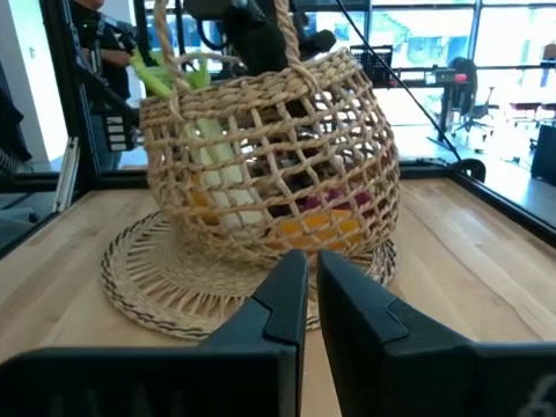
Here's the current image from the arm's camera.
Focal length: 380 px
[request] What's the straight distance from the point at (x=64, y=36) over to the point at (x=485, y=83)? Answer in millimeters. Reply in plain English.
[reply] The straight-line distance between the point at (x=64, y=36) and the point at (x=485, y=83) is 4128 mm.
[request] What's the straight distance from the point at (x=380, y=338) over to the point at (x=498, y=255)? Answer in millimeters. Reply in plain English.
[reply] The straight-line distance between the point at (x=380, y=338) and the point at (x=498, y=255) is 458 mm.
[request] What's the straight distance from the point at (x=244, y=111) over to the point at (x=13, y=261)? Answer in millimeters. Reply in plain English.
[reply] The straight-line distance between the point at (x=244, y=111) and the point at (x=13, y=261) is 391 mm.
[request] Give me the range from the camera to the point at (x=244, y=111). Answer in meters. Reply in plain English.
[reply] The depth of the point at (x=244, y=111) is 0.309 m.
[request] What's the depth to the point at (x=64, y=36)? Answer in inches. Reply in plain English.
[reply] The point at (x=64, y=36) has a depth from the camera of 26.1 in.
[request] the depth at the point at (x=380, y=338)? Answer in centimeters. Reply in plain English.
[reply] From the lens, the point at (x=380, y=338) is about 6.0 cm away.
